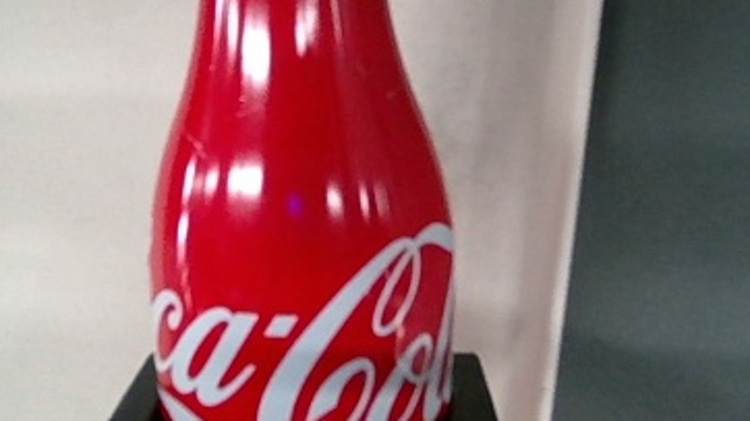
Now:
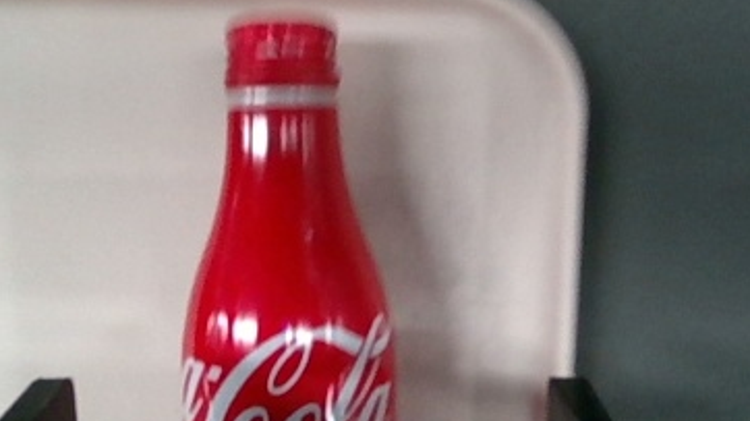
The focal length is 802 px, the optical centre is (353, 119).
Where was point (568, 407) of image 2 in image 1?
on the gripper
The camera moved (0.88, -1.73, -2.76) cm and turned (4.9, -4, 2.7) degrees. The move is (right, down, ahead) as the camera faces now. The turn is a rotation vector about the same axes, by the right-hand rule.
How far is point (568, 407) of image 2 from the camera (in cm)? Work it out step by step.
Same point in image 1: it moves with the camera, so can't triangulate
Depth ~ 12.4 cm
